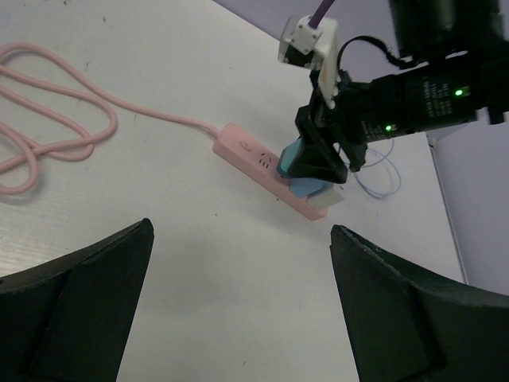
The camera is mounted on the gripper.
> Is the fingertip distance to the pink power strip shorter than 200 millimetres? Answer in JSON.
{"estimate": false}
